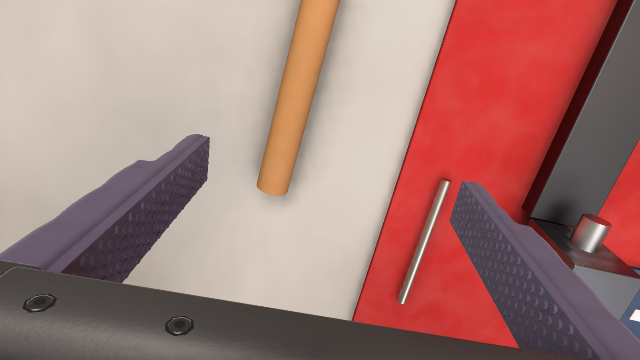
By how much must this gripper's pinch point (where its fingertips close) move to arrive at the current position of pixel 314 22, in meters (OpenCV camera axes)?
(-0.012, -0.146, 0.166)

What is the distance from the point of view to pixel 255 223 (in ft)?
1.626

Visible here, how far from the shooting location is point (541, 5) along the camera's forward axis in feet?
1.259

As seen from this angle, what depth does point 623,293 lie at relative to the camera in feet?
1.201

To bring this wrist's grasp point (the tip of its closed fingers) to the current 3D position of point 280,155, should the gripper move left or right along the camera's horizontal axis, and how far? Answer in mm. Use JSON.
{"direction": "left", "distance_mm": 48}

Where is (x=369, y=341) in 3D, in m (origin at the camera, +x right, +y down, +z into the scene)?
(0.009, 0.029, 0.073)

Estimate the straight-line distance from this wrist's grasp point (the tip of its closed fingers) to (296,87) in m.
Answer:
0.212

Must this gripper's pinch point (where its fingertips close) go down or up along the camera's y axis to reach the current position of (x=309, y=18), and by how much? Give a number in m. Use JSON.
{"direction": "up", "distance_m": 0.150}

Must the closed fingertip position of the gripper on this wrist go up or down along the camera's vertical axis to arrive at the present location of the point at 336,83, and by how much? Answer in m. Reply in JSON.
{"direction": "up", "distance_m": 0.103}

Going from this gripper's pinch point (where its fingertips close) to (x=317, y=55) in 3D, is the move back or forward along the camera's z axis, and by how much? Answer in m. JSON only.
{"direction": "forward", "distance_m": 0.180}

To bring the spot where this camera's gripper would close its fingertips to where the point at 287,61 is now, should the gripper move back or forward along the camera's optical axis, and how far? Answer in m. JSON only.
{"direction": "forward", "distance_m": 0.189}

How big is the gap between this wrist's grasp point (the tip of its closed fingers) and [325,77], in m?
0.244

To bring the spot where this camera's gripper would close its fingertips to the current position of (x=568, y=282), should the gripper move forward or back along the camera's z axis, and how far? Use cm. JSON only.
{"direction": "back", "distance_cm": 8.2}

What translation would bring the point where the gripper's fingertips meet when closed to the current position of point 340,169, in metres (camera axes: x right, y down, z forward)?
(0.017, -0.012, 0.257)

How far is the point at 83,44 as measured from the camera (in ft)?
1.392

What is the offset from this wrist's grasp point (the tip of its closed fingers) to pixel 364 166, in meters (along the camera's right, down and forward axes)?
(0.044, -0.015, 0.254)

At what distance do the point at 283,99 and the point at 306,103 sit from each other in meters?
0.023

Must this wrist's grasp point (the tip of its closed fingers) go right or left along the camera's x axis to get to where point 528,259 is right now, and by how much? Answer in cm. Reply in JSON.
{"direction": "right", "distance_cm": 6.4}

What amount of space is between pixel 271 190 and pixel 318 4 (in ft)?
0.633
